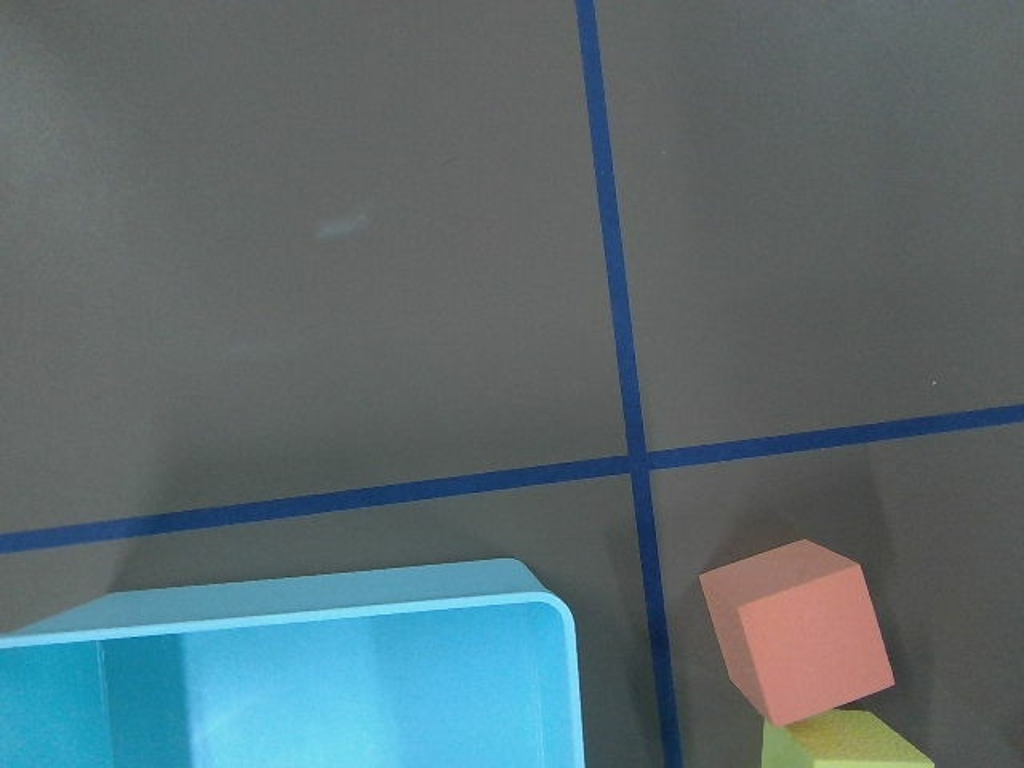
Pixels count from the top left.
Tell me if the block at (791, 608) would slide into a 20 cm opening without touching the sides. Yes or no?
yes
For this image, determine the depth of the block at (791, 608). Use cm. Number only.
35.1
